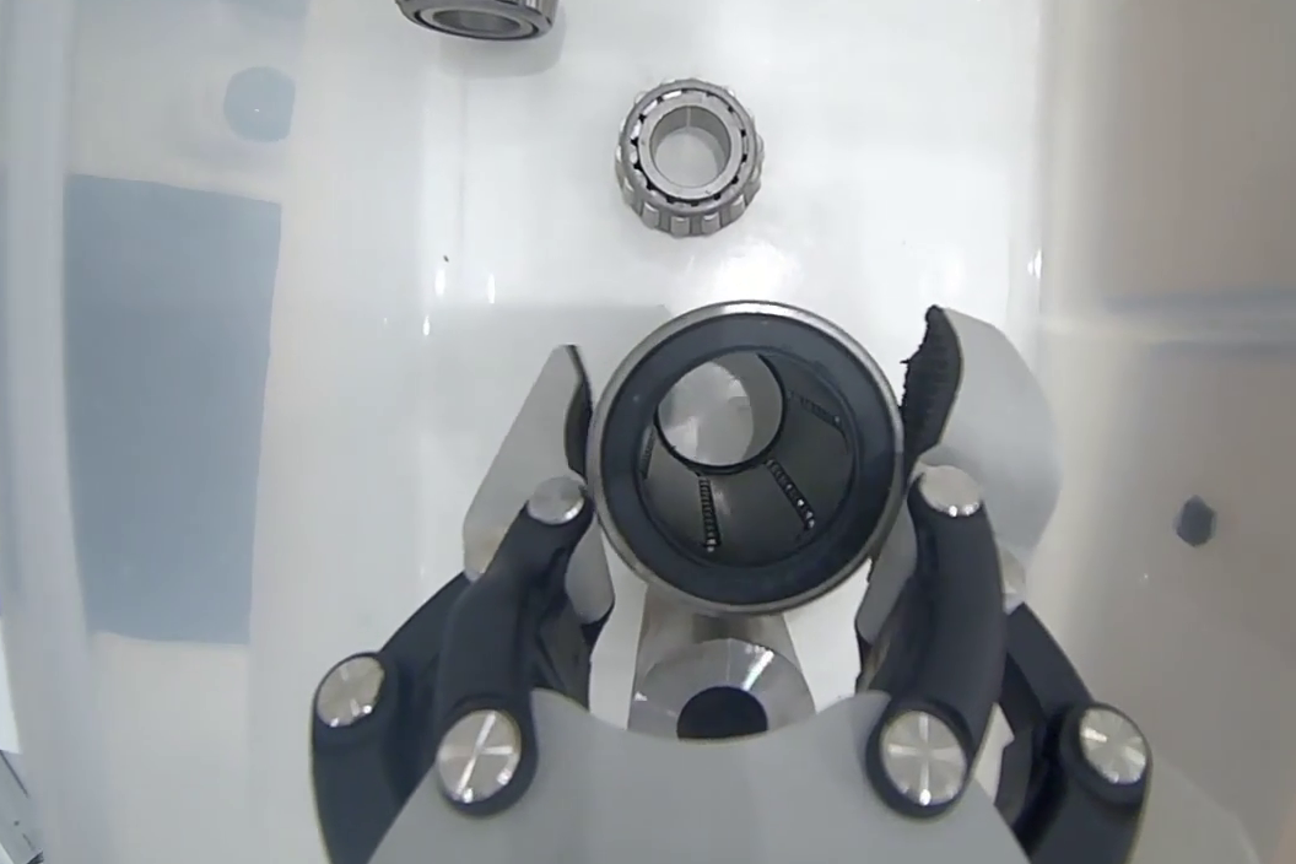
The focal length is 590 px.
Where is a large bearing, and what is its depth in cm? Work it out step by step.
Pixel: (676, 203)
Edge pixels: (689, 80), (689, 235)
Apparent size = 235 − 80 = 155 px
Actual size ≈ 3.7 cm
Distance from the camera = focal length × actual size ÷ apparent size = 590 × 3.7 ÷ 155 = 14.1 cm
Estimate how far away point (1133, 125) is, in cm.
13.4
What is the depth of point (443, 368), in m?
0.15
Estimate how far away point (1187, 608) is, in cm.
11.7
